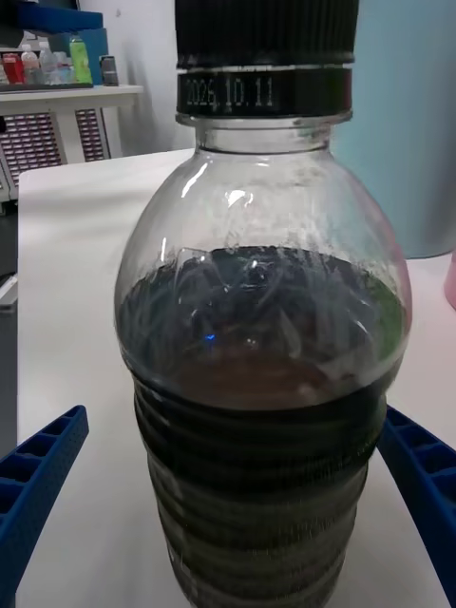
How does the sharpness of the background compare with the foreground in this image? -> The background is blurrier
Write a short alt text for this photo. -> Dark liquid in a clear bottle between blue gripper fingers
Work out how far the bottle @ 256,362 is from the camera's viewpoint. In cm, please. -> Approximately 6.6 cm.
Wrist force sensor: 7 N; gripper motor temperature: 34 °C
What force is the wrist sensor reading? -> The wrist force sensor reads 7 N.
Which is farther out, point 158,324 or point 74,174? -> Point 74,174.
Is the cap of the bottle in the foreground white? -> No, the cap is black.
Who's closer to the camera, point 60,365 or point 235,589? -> Point 235,589.
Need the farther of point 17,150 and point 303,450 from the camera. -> Point 17,150.
